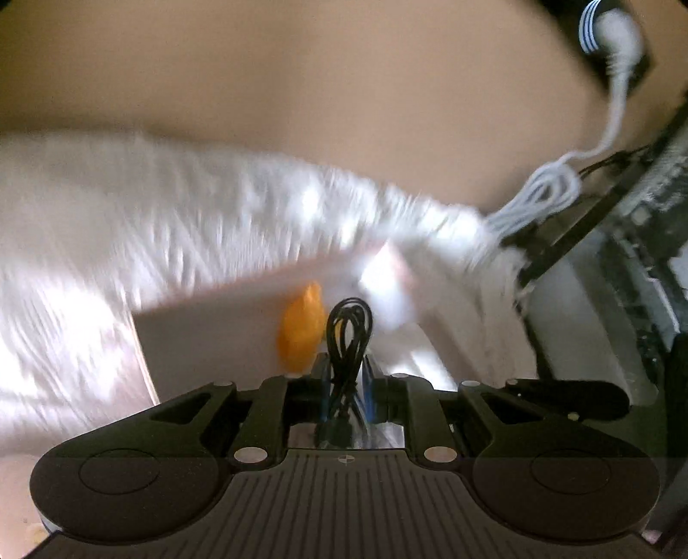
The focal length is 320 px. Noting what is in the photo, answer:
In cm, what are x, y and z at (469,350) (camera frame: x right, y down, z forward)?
(11.9, 6.3, 29.6)

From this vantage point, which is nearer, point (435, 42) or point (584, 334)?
point (435, 42)

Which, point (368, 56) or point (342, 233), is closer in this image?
point (368, 56)

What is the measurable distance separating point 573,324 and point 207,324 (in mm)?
356

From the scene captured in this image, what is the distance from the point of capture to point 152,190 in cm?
15.7

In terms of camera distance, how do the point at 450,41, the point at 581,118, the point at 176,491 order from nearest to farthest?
1. the point at 176,491
2. the point at 450,41
3. the point at 581,118

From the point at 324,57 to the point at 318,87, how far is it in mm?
22

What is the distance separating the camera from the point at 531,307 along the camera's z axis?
339mm

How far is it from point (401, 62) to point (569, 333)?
319 mm

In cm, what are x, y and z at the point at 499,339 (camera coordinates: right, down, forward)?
(16.5, 5.9, 32.1)

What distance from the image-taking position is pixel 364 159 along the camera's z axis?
0.24m

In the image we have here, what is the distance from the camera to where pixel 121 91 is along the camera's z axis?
0.426 feet

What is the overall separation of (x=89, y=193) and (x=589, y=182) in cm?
49.6

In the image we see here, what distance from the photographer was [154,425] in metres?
0.06

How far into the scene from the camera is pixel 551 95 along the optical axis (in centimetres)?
21.2

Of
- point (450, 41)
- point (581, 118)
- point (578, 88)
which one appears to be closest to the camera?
point (450, 41)

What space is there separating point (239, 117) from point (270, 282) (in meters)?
0.11

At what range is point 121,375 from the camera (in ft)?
0.53

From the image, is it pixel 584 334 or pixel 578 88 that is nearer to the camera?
pixel 578 88

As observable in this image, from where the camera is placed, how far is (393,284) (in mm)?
262

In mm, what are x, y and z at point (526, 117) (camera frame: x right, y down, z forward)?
(165, -155, 234)

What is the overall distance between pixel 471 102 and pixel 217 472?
0.27 metres

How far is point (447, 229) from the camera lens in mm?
326
